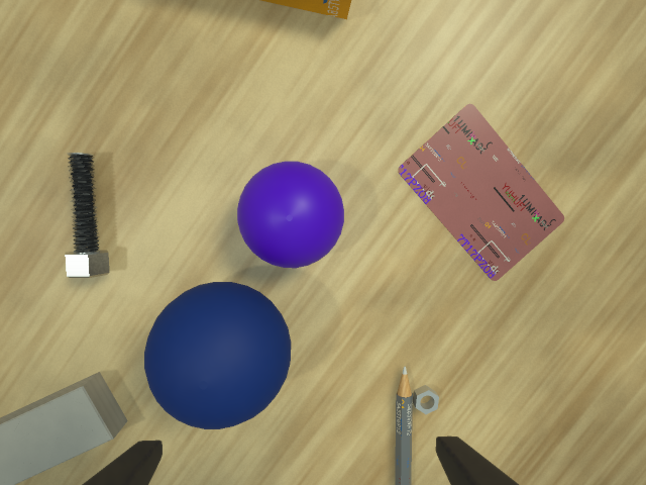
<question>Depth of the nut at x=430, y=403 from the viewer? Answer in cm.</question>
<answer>22.8cm</answer>
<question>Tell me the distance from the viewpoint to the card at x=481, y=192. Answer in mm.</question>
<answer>218mm</answer>
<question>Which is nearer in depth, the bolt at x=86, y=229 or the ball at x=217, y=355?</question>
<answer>The ball</answer>
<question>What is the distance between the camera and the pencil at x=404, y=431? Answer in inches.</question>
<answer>8.8in</answer>
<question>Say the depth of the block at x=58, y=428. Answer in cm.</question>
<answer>20.4cm</answer>
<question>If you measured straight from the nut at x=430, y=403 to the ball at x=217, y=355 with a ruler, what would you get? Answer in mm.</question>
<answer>136mm</answer>
